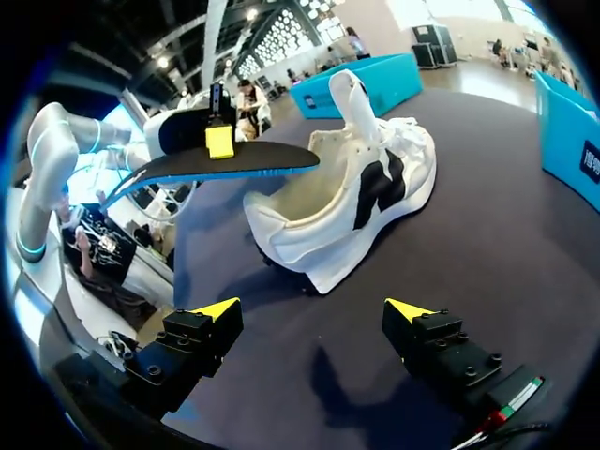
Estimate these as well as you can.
* **extra depth of pixel (241, 92) over pixel (410, 148):** 1.93 m
* **the insole near (220, 166) depth value:** 0.13 m
* **Distance (pixel (203, 286), the insole near (220, 166)):** 0.27 m
* **range to the shoe near (352, 192):** 0.17 m
* **pixel (469, 131) depth value:** 0.26 m
* **range to pixel (276, 369):** 0.17 m
